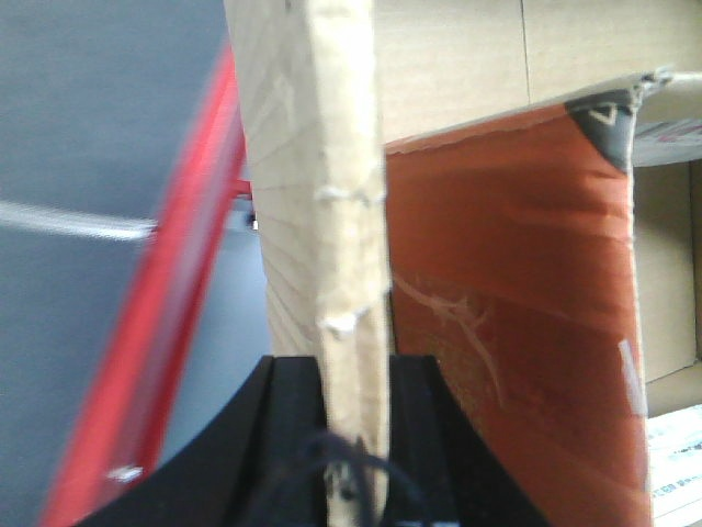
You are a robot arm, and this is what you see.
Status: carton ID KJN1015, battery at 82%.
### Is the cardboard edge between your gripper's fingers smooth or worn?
It looks worn, with creases and dents along it.

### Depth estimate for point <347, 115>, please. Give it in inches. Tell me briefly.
I'd estimate 3.1in.

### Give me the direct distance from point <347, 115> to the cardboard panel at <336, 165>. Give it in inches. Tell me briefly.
Around 0.3in, point to point.

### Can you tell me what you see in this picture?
My dark gripper is at the edge of some cardboard, with an orange-red printed surface and more cardboard to the right, and a red bar above a grey floor to the left.

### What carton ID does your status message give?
KJN1015

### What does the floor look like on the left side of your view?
It is a plain, dark grey-blue floor, with a pale streak across it.

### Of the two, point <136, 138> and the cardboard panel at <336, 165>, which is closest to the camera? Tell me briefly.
Pretty sure it's the cardboard panel at <336, 165>.

